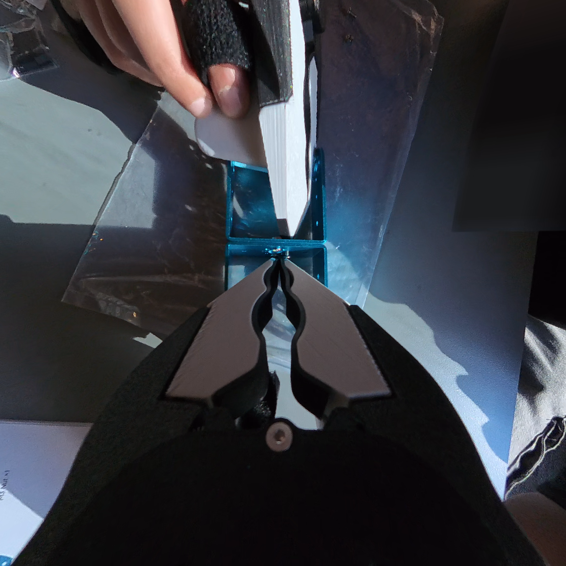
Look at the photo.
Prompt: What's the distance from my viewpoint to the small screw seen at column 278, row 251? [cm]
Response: About 14.2 cm.

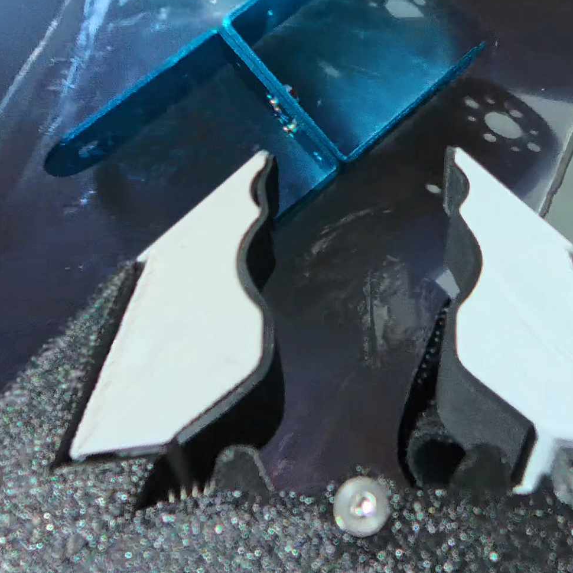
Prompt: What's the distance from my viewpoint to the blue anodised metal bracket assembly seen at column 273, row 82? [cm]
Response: About 13.3 cm.

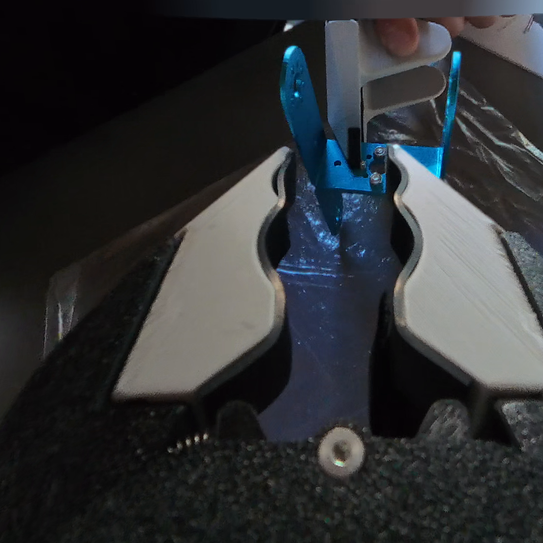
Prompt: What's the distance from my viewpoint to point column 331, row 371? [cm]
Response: About 21.8 cm.

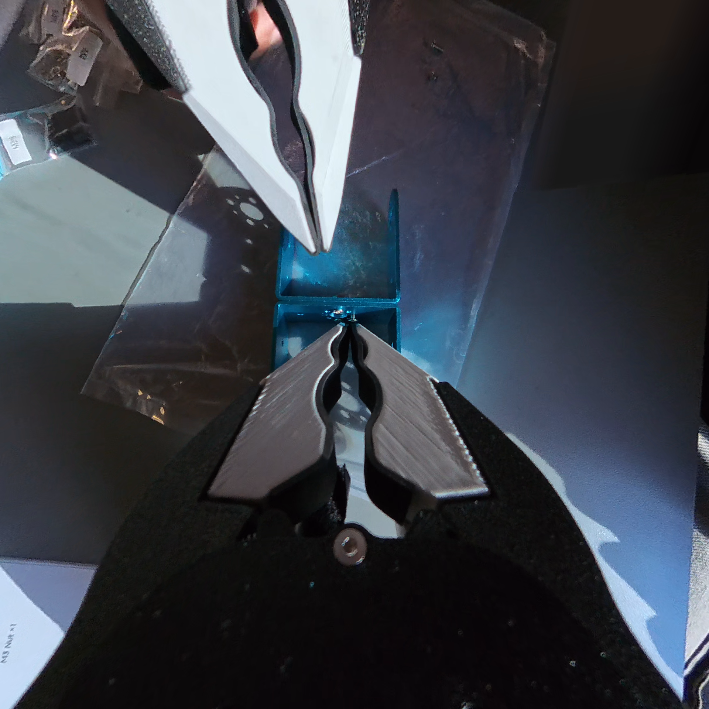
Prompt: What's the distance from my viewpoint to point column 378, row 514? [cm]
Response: About 14.0 cm.

